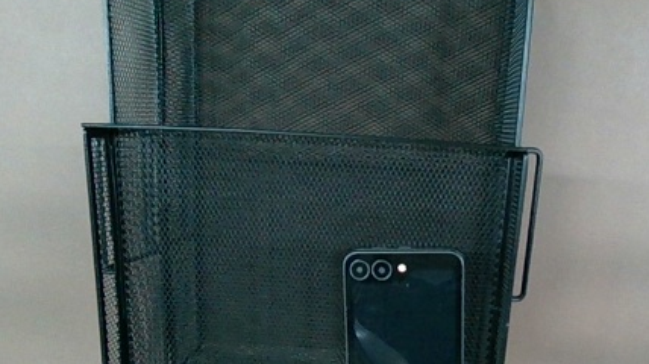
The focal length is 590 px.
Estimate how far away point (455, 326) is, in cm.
34.9
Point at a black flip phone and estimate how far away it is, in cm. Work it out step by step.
Pixel: (404, 291)
Edge pixels: (346, 315), (463, 315)
Span in pixels = 463 − 346 = 117 px
Physical span ≈ 7.0 cm
Depth = focal length × physical span ÷ span in pixels = 590 × 7.0 ÷ 117 = 35.3 cm
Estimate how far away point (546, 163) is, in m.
0.461
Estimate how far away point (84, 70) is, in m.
0.468
